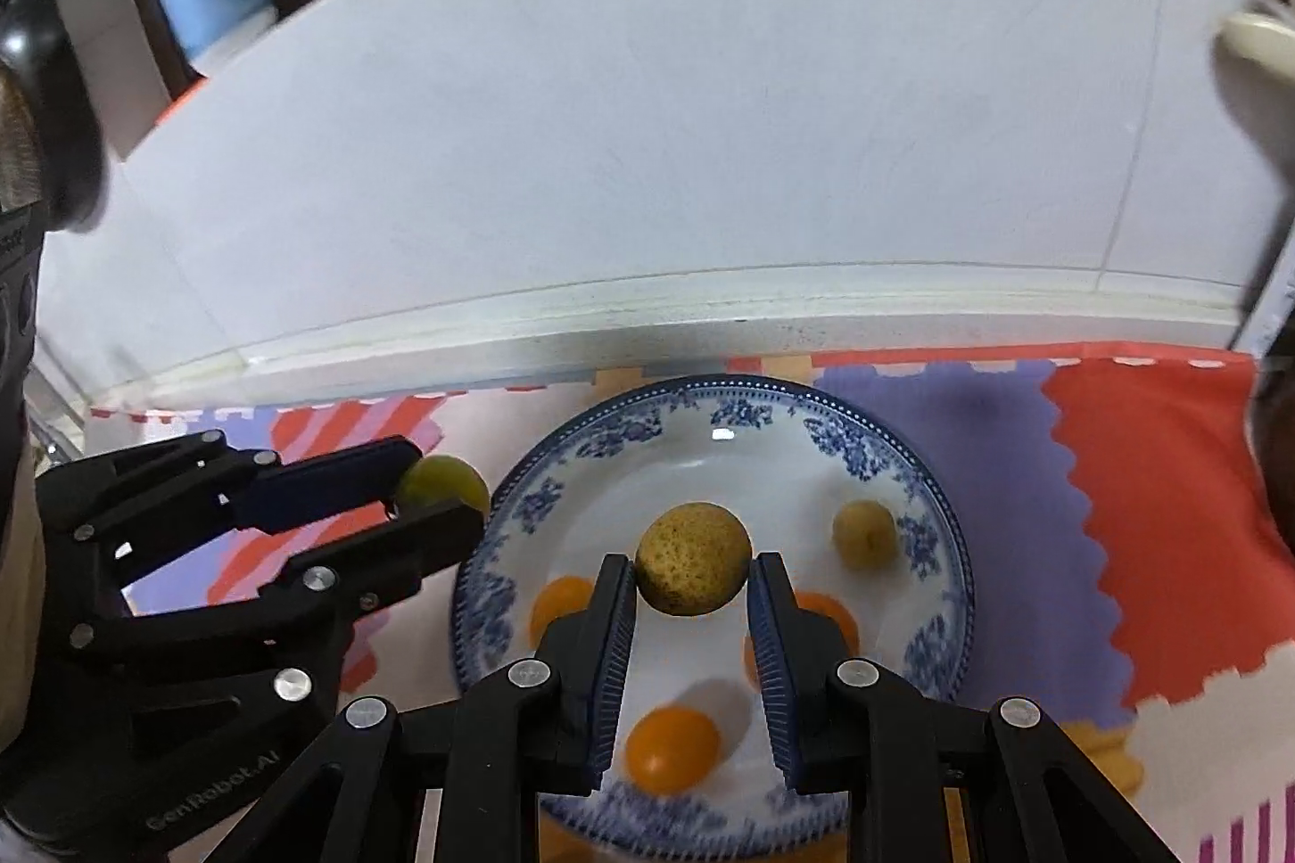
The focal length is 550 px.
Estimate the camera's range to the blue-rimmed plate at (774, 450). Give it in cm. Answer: 25.6
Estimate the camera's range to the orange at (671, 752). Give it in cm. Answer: 16.0
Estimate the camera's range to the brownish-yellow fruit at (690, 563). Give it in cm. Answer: 11.7
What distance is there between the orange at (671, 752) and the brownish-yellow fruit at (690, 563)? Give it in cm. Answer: 9.0
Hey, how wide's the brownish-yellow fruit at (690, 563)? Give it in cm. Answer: 2.6
